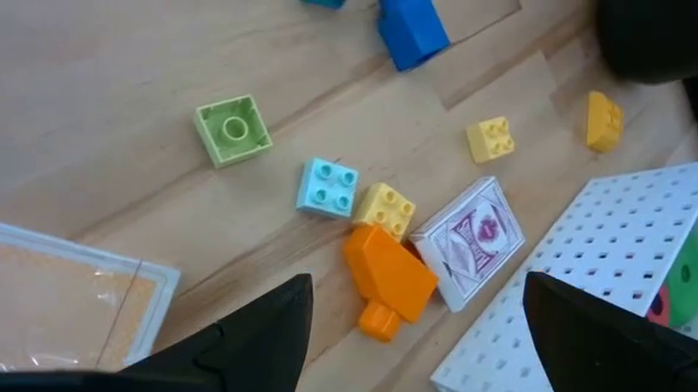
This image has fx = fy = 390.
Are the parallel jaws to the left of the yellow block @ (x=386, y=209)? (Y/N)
N
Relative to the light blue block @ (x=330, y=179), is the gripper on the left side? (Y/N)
N
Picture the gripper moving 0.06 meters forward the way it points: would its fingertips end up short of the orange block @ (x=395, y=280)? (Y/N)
Y
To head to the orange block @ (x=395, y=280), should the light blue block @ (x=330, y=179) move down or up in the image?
down
